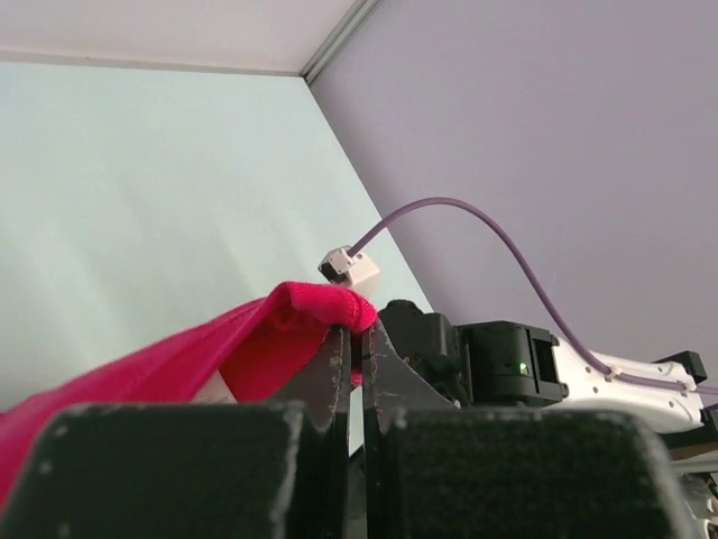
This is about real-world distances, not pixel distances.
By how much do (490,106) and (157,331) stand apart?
670mm

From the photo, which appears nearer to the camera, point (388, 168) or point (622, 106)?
point (622, 106)

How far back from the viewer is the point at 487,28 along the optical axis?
76.3cm

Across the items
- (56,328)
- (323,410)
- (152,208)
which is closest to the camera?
(323,410)

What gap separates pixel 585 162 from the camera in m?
0.731

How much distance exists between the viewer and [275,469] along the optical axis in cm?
3.3

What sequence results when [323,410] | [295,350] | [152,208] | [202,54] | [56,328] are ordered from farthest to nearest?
1. [202,54]
2. [152,208]
3. [56,328]
4. [295,350]
5. [323,410]

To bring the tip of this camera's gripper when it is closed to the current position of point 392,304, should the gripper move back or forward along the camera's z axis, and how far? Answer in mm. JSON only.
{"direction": "forward", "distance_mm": 219}

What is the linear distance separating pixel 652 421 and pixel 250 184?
2.155ft

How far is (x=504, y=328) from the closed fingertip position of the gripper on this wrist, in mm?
267

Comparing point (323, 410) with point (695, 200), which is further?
point (695, 200)

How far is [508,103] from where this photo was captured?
77.8cm

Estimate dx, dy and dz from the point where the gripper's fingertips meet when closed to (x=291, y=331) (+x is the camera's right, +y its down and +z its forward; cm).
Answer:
(-2.4, 0.3, 0.7)

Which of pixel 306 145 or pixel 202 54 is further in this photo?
pixel 306 145

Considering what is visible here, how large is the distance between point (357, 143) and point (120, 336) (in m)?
0.662

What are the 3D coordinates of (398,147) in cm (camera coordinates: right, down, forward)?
(7.7, -26.8, 93.8)

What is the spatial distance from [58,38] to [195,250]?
1.165 feet

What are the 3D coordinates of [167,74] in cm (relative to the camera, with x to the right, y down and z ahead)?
(-33.4, -33.9, 74.4)

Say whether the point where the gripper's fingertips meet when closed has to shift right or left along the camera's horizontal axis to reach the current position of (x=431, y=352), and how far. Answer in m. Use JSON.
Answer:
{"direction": "right", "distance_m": 0.055}

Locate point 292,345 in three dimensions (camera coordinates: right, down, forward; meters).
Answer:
(-0.026, 0.026, 0.160)

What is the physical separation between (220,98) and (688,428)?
83.8 cm

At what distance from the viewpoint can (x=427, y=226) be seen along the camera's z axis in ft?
3.123

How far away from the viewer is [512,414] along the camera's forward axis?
3.4 centimetres

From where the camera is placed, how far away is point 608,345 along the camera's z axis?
79.4 cm

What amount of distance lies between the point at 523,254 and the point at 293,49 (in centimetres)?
63.4

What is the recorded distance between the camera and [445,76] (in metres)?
0.833

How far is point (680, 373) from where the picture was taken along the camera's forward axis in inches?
17.11
